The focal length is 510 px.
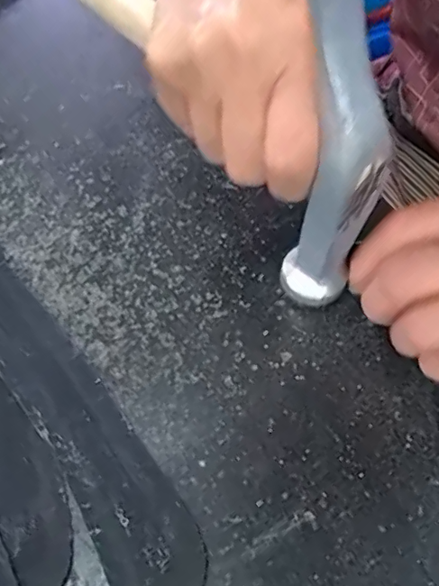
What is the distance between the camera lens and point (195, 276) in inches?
9.70

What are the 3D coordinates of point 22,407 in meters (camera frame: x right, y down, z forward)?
(-0.082, 0.048, 0.210)

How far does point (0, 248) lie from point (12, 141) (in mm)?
74

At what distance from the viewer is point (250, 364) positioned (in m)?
0.221

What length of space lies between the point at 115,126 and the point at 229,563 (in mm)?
237

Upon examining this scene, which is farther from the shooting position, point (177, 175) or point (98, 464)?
point (177, 175)

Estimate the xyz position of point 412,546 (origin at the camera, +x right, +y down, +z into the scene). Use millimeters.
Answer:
(71, 93, 179)

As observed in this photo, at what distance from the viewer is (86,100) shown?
312 mm

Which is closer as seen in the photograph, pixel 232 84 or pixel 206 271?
pixel 232 84

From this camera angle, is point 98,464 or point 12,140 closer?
point 98,464

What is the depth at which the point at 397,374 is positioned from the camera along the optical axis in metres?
0.216

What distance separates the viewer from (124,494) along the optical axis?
0.191 meters

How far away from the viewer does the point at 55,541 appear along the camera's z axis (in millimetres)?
182

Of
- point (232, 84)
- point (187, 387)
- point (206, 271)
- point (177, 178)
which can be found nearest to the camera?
point (232, 84)

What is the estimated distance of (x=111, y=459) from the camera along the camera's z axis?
0.199 m

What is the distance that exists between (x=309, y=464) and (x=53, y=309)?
134 millimetres

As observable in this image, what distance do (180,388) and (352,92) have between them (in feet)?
0.419

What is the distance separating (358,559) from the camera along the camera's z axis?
178mm

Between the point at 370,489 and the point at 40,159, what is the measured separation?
0.771 feet

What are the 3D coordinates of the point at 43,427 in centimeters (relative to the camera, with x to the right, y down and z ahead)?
(-7.2, 5.5, 20.5)

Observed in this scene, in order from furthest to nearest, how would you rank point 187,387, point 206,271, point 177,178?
point 177,178, point 206,271, point 187,387

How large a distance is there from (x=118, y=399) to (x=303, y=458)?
0.263 ft

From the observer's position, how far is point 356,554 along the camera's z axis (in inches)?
7.03
